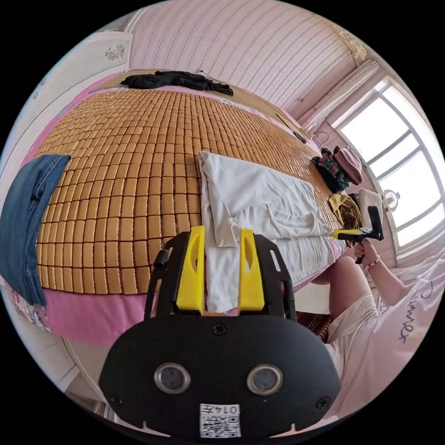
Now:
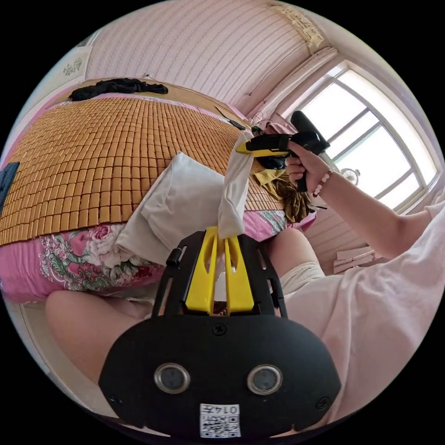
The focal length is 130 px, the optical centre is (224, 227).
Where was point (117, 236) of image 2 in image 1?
hidden
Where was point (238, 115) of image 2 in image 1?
[294, 123]
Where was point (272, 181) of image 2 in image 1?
[339, 207]
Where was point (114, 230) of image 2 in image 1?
hidden
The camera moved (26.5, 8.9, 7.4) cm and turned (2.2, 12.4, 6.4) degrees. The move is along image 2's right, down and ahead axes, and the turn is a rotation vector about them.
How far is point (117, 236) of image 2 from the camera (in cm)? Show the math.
Same point in image 1: hidden, so can't triangulate
Estimated depth ≈ 19.8 cm
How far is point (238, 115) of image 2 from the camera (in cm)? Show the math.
Same point in image 1: (294, 123)
Lens distortion: too large to triangulate
Estimated depth ≈ 126.5 cm
